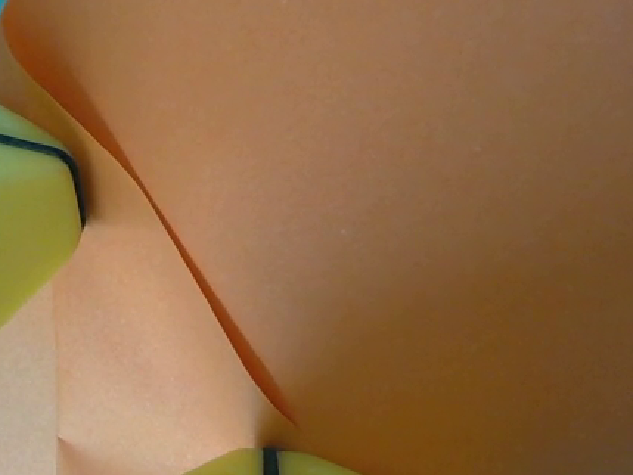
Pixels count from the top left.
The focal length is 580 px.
Guess how far the surface at (273,288) is from the lens. I need it in m. A rough figure will do.
0.08

The surface at (372,129) is how far from the camera, in m? A rough figure will do.
0.06

Distance of the surface at (232,42) from camera < 0.05m? (Y/N)
N.

Roughly how far is the surface at (273,288) from the surface at (232,42) in the actual scene, in m? A rough figure will do.
0.03

